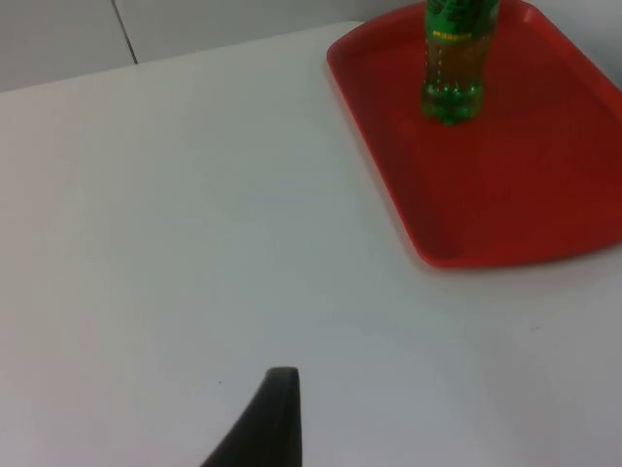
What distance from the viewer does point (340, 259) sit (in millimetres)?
509

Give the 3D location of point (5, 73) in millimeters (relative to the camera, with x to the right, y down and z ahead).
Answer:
(-358, -198, 696)

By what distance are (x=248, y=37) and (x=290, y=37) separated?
0.052 m

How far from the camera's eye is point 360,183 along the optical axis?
0.565 m

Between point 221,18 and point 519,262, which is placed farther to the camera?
point 221,18

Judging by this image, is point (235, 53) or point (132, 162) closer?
point (132, 162)

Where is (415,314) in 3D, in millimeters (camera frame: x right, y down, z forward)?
(79, 55, 467)

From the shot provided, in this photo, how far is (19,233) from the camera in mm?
565

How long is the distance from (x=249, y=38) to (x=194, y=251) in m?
0.327

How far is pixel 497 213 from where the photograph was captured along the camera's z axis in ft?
1.713

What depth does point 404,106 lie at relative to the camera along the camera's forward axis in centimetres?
62.9

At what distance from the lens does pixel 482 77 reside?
1.895ft

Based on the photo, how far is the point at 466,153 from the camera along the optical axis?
574 millimetres

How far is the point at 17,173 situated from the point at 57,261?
0.467 ft

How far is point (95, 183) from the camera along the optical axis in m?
0.600

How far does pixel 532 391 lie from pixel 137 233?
1.178ft

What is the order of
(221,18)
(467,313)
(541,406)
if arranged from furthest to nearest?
(221,18)
(467,313)
(541,406)

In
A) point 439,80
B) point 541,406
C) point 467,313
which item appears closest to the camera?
point 541,406

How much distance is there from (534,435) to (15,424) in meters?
0.368

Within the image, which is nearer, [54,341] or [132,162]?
[54,341]

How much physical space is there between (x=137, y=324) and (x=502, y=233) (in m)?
0.313

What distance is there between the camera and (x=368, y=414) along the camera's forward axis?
1.376 ft

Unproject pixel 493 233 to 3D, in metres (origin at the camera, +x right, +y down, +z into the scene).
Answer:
(0.152, -0.009, 0.509)
